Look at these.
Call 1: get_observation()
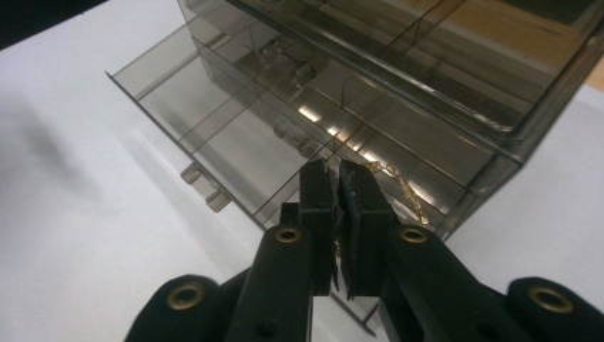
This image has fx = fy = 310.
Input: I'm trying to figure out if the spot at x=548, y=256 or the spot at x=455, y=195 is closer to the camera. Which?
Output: spot at x=455, y=195
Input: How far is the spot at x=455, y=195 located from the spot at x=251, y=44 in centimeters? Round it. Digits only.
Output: 14
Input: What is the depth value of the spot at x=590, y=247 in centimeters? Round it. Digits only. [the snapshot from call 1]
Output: 19
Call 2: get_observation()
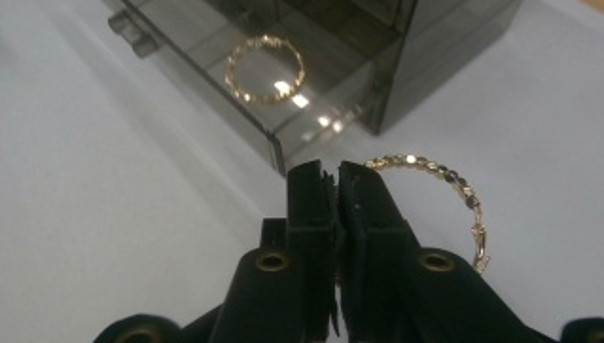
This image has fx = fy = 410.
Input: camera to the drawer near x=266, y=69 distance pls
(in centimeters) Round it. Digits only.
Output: 26
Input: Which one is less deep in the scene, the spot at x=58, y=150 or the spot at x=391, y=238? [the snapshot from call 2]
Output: spot at x=391, y=238
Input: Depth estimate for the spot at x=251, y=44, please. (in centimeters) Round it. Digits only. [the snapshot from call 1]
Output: 18
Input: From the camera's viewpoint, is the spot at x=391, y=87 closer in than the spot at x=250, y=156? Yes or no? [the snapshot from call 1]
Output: Yes
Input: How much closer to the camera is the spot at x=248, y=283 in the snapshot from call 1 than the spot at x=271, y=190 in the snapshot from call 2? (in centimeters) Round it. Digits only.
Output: 16
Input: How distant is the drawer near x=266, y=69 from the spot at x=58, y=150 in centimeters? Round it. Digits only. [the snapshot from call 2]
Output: 13
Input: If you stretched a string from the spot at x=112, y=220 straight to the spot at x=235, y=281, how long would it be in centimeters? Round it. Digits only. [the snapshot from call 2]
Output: 17
